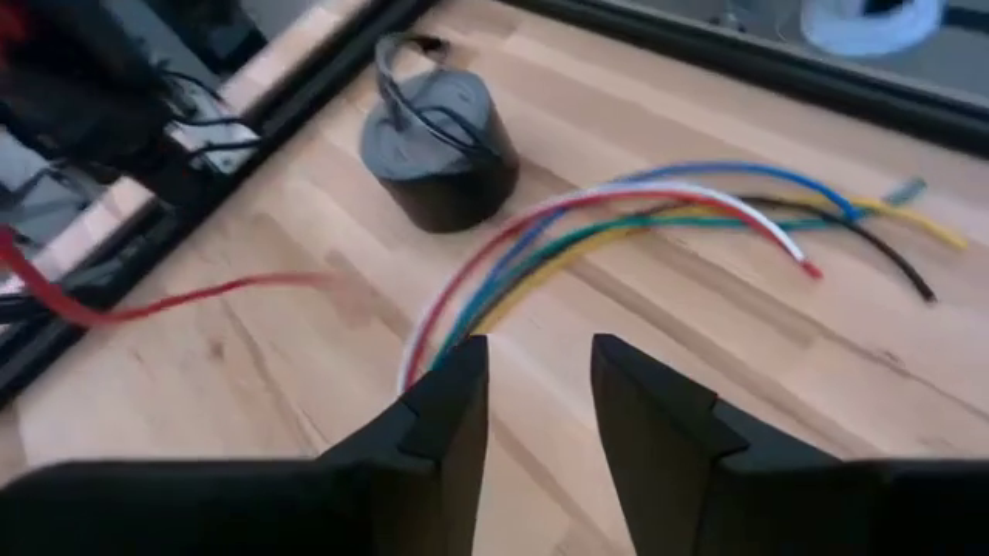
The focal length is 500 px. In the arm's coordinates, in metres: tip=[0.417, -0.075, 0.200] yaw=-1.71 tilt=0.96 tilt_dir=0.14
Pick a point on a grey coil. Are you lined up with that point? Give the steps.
Grey coil: at (441, 147)
Spot straight below the gripper: (648, 489)
Error right in the image ≈ -0.094 m
Error up in the image ≈ 0.207 m
Image right, in the arm's axes = (cos(yaw), sin(yaw)) = (cos(-1.71), sin(-1.71)) = (-0.139, -0.990)
Image up, in the arm's axes = (-sin(yaw), cos(yaw)) = (0.990, -0.139)
Move = error right × image right + error up × image up = -0.094 × (-0.139, -0.990) + 0.207 × (0.990, -0.139) = (0.218, 0.064) m
New position = tip + move = (0.417, -0.075) + (0.218, 0.064) = (0.635, -0.011) m
Length of the move = √(0.218² + 0.064²) = 0.227 m
Lined up (within 0.02 m)? 0.227 ≥ 0.02, so no
